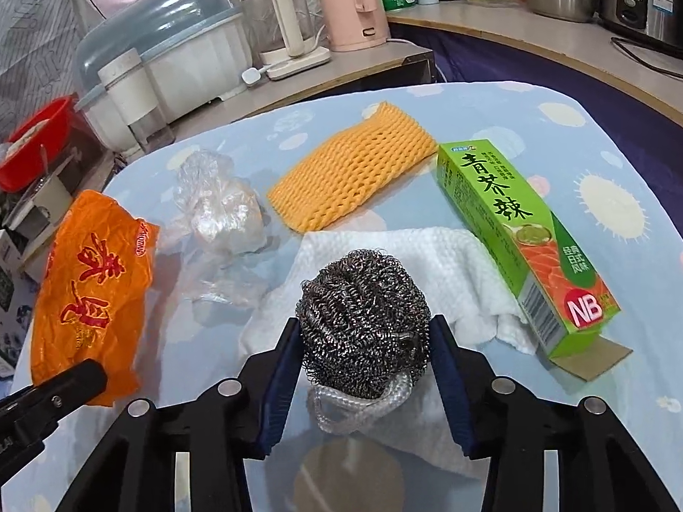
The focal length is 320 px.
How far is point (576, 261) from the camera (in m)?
0.13
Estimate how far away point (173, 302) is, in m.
0.20
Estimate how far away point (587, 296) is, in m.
0.12
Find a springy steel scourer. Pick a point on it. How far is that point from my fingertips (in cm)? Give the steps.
Where the fingertips would meet: pixel (370, 335), depth ≈ 12.9 cm
Springy steel scourer: pixel (364, 315), depth ≈ 10.2 cm
Ahead = object depth - fingertip depth = 10.2 - 12.9 = -2.7 cm
Right of the fingertips ≈ -0.2 cm
Down from the fingertips ≈ -1.4 cm
Distance = √(ahead² + right² + down²) = √((-2.7)² + (-0.2)² + (-1.4)²) = 3.0 cm
